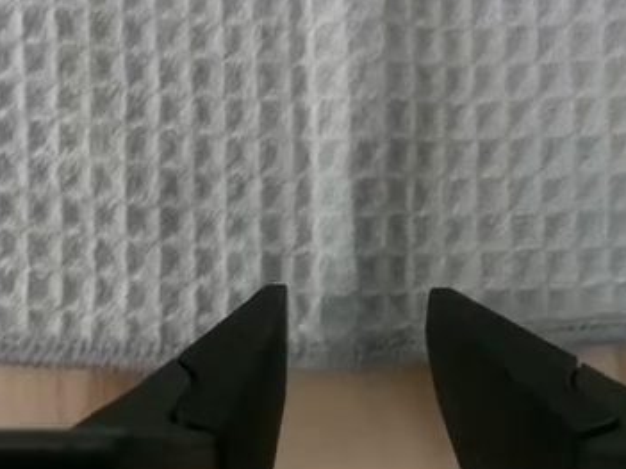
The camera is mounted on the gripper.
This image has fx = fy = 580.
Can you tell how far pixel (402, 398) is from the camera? 12.3 cm
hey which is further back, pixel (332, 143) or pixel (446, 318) Pixel (332, 143)
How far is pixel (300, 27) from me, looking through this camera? 11.6 cm
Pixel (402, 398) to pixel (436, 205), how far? 4.1 cm
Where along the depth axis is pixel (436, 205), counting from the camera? 11.9 cm
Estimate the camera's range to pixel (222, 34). 11.6 cm
